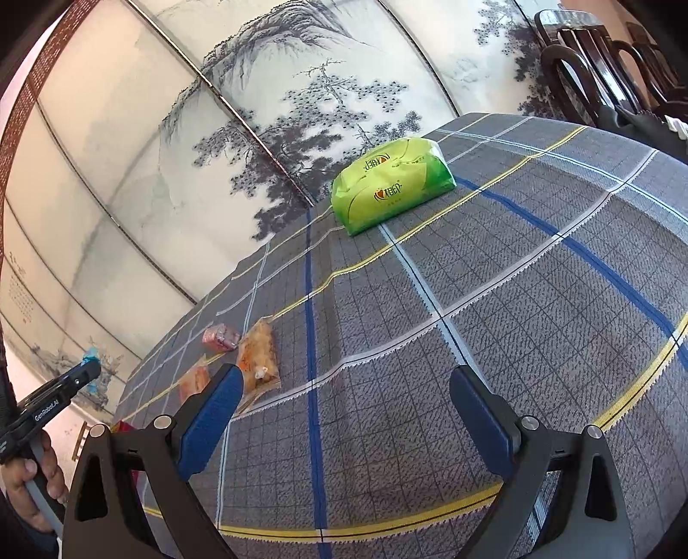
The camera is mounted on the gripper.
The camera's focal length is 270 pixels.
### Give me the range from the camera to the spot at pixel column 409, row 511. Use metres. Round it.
About 0.09 metres.

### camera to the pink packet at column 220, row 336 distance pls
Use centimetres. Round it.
About 29 centimetres.

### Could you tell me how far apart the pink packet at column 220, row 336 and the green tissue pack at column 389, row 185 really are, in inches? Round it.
About 10 inches.

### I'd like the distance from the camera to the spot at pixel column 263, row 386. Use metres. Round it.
About 0.21 metres.

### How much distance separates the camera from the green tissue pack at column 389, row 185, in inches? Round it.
About 10 inches.

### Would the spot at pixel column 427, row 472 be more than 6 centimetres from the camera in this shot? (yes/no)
Yes.

